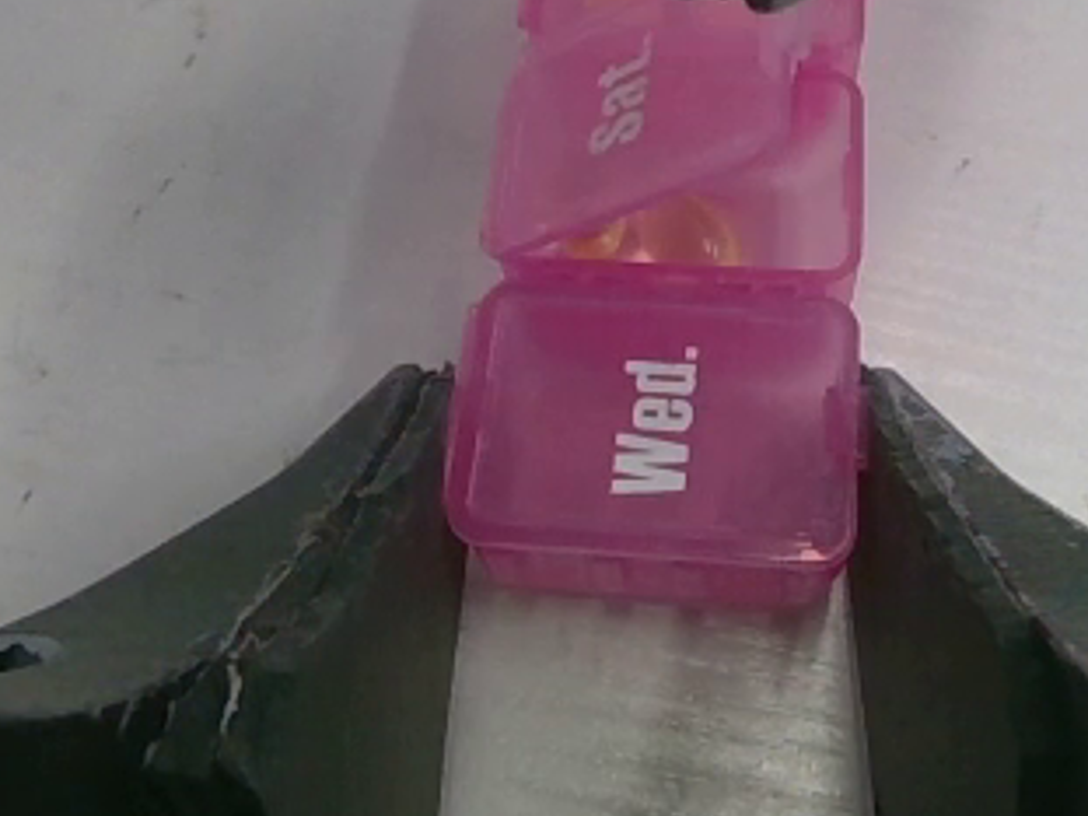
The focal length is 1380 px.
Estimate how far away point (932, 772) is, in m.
0.101
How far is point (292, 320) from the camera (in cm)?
16.3
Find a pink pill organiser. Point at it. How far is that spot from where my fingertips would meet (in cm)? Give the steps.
Where the fingertips would meet: at (660, 404), depth ≈ 14.9 cm
Pink pill organiser: at (652, 443), depth ≈ 13.0 cm
Forward = object depth − fingertip depth = 13.0 − 14.9 = -1.9 cm
Right of the fingertips ≈ -0.1 cm
Down from the fingertips ≈ 0.1 cm
Straight-line distance = √(forward² + right² + down²) = √((-1.9)² + (-0.1)² + 0.1²) = 1.9 cm
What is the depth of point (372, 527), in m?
0.099
